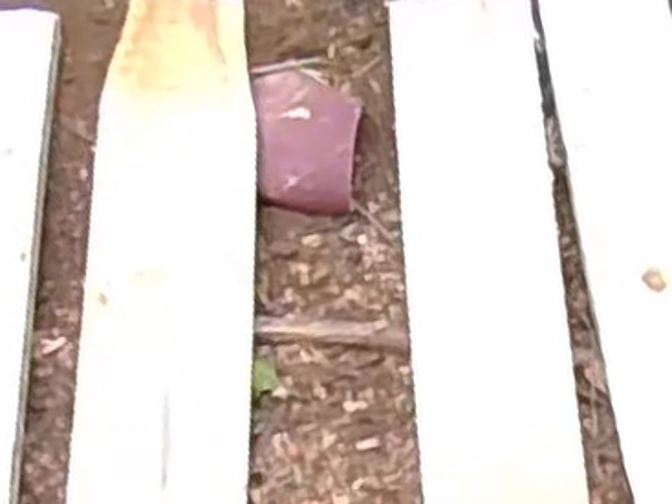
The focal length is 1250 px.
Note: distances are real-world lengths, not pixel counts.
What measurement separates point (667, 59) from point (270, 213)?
262mm

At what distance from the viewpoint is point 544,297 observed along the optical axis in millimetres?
703

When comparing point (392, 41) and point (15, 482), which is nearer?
point (15, 482)

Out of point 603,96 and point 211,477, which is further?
point 603,96

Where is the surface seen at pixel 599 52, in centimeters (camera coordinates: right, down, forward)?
(16.3, -12.4, 77.0)

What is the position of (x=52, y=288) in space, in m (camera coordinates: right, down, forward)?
(-0.158, 0.021, 0.730)

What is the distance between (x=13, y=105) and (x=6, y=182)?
5.0cm

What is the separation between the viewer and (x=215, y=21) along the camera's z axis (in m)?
0.782

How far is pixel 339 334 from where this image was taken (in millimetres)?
725

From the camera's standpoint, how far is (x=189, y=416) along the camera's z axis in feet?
2.214

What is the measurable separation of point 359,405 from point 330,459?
0.122 feet

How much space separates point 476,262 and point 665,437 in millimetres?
145

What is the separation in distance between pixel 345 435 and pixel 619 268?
187 mm

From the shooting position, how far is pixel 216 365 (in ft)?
2.250

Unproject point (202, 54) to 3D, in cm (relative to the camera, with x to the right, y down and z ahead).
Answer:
(-7.8, -11.7, 76.7)

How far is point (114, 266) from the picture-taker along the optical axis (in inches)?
27.84

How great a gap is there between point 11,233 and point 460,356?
257mm

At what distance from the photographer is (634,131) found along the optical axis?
29.53 inches

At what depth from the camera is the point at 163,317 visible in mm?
695

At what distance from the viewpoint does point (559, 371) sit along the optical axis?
0.682m
